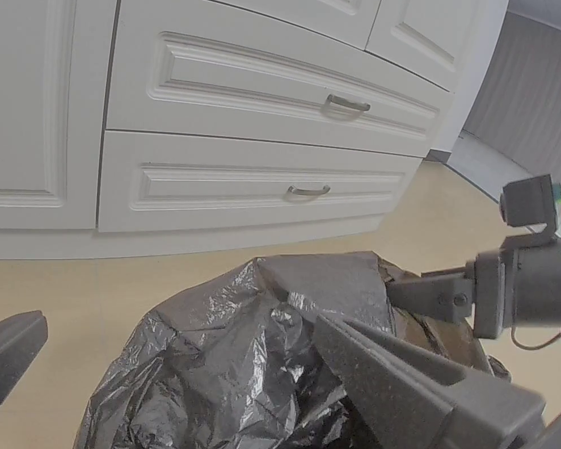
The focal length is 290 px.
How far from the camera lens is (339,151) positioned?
0.583 meters

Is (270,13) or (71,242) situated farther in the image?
(71,242)

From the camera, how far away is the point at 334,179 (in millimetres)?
635

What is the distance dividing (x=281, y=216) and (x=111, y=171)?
0.357m

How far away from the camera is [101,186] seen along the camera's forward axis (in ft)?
1.174

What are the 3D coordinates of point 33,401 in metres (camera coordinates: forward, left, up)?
(0.256, 0.278, -0.241)

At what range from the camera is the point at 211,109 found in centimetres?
37.5

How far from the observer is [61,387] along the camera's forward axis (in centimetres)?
28.9

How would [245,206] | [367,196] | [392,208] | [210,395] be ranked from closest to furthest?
[210,395]
[245,206]
[367,196]
[392,208]

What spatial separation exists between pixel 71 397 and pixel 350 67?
635 millimetres

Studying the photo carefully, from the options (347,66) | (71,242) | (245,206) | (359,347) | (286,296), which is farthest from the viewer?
(245,206)

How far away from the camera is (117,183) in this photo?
0.370 meters

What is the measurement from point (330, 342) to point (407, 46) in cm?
59.9

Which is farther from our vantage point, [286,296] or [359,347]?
[286,296]

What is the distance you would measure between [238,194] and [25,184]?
345mm

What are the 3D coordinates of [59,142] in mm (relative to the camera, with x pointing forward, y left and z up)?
(285, 270, 98)

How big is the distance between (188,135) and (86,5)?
217 millimetres

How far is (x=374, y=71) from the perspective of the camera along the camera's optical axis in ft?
1.619

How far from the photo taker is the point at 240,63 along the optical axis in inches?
13.93

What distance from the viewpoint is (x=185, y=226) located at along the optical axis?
496mm

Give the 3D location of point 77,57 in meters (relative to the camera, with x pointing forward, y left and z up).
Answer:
(0.234, 0.214, 0.184)

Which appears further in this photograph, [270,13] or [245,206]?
[245,206]

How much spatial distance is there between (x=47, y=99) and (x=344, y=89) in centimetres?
45.7
